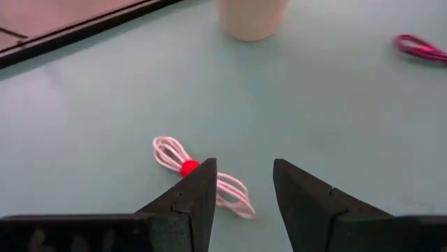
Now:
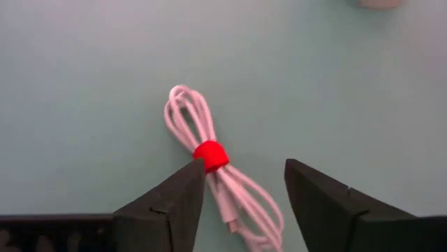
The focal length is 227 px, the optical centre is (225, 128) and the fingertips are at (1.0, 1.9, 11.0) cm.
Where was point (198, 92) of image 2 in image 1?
[170, 137]
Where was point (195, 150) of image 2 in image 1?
[180, 169]
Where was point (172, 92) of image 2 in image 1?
[154, 142]
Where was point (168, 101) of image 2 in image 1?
[154, 149]
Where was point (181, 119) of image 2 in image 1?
[166, 155]
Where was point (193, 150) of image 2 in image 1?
[179, 169]
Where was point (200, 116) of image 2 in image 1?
[177, 151]
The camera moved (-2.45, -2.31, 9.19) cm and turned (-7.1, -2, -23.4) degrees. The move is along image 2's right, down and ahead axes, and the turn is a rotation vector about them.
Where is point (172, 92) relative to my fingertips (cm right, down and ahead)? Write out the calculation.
In image 1: (154, 142)
Lens distortion: small
With the camera's turn undone = (154, 142) rotated by (7.1, 2, 23.4) degrees = (168, 87)
Disparity in y = 87 - 92 = -5 px, too small to triangulate
Depth by eye: about 15.8 cm
Right of the camera = (x - centre x) * depth / focal length = (172 - 225) * 15.8 / 227 = -3.7 cm
Down from the camera = (y - centre y) * depth / focal length = (92 - 128) * 15.8 / 227 = -2.5 cm
From the fingertips = (right, down, depth) - fingertips = (-3.7, -2.5, 15.8) - (1.0, 1.9, 11.0) = (-4.7, -4.4, 4.8) cm
Would closing now pinch that exact spot? no
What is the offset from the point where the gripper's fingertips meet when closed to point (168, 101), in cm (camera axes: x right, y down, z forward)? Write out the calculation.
In image 1: (154, 149)
Lens distortion: small, but the parallax is too slight for a reliable depth
Depth by eye: about 15.9 cm
Right of the camera = (x - centre x) * depth / focal length = (168 - 225) * 15.9 / 227 = -4.0 cm
Down from the camera = (y - centre y) * depth / focal length = (101 - 128) * 15.9 / 227 = -1.9 cm
From the fingertips = (right, down, depth) - fingertips = (-4.0, -1.9, 15.9) - (1.0, 1.9, 11.0) = (-5.0, -3.8, 4.9) cm
Would closing now pinch that exact spot? no
